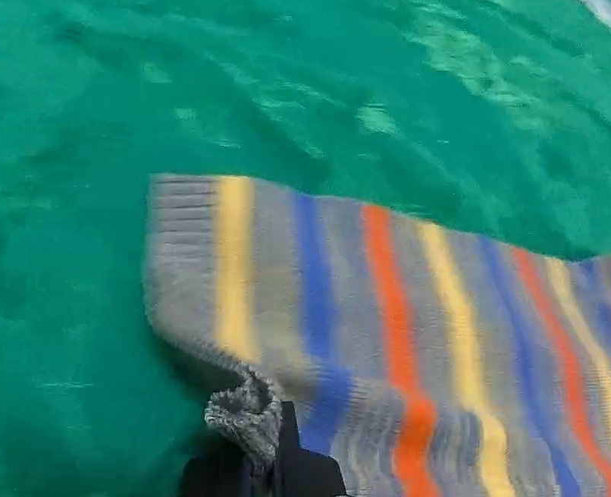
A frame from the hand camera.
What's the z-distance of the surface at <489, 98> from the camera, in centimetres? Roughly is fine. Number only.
23
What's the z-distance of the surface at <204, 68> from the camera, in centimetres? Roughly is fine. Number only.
17
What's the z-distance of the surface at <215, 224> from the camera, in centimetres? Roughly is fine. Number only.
13
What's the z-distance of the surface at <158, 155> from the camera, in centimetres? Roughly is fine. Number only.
14
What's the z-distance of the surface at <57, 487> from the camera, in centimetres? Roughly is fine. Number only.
8
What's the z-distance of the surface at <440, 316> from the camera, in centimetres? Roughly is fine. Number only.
14
